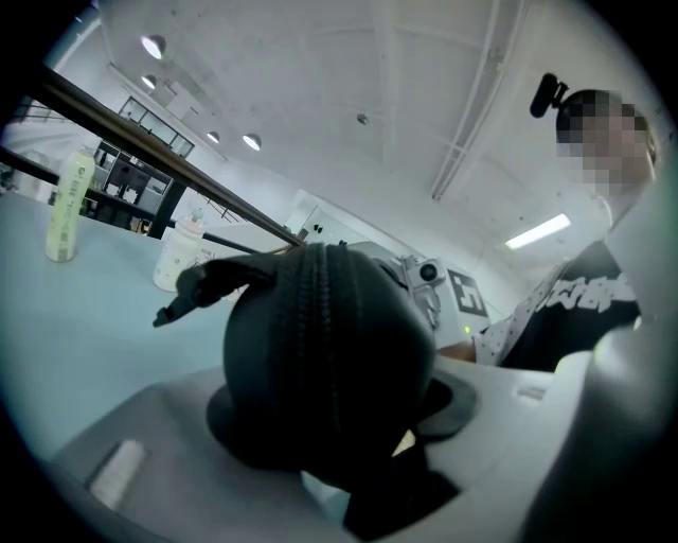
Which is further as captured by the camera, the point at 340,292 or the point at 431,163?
the point at 431,163

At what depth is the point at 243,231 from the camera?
7.917 feet

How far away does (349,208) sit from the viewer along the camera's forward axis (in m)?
3.464

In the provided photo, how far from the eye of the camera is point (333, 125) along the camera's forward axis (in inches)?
107.76

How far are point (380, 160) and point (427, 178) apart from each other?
1138mm

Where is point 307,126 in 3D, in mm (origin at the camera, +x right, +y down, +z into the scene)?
(-823, -3354, 2907)

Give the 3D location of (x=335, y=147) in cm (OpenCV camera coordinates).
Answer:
(-20.2, -312.3, 345.0)

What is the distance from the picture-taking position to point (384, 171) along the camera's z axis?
335.2 cm

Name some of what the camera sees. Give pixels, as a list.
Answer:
- black pull strap [201, 281]
- case [318, 339]

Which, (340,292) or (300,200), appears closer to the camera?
(340,292)

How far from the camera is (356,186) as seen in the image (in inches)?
135.88

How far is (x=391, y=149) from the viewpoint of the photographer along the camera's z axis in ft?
8.908

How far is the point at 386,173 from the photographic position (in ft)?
10.969

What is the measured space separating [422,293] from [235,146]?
6517 mm

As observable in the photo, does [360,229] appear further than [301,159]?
Yes

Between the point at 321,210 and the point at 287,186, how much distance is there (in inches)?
65.29

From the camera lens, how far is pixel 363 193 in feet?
11.204

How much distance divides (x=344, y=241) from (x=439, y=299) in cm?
529.0
